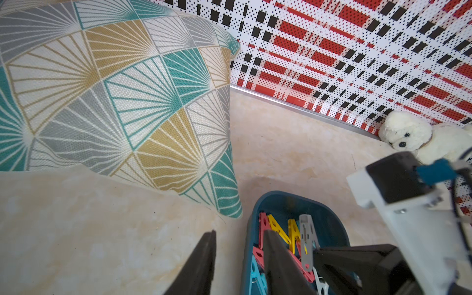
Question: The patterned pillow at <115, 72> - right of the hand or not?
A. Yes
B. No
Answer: B

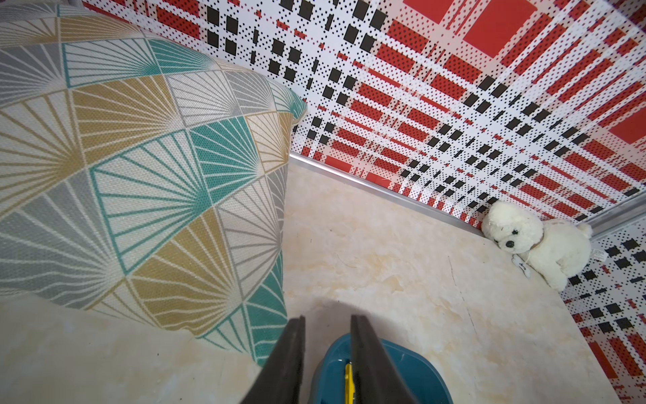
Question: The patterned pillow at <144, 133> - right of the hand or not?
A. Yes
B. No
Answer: B

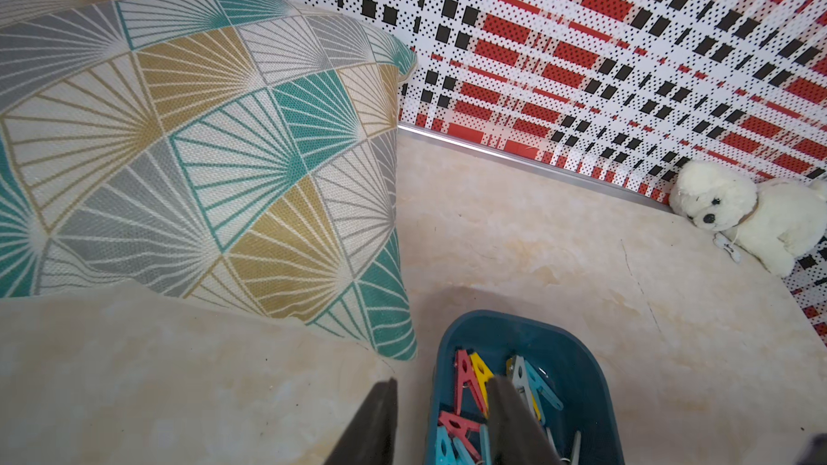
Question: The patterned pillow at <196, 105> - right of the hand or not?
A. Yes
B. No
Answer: B

